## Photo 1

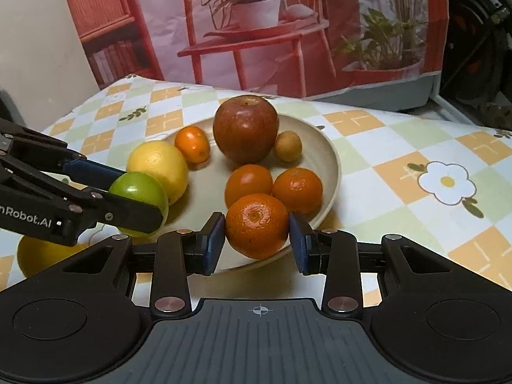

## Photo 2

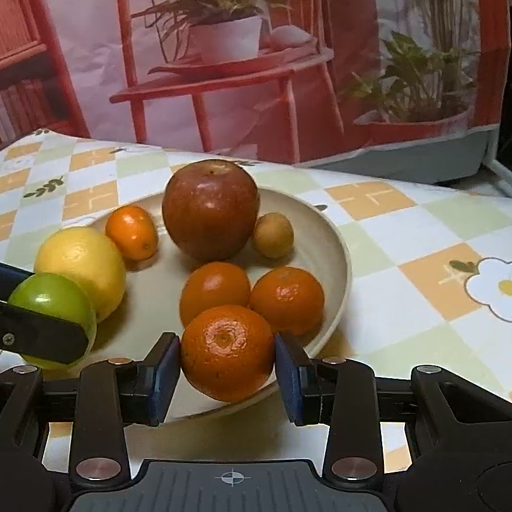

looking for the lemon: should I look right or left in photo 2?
left
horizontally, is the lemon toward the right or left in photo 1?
left
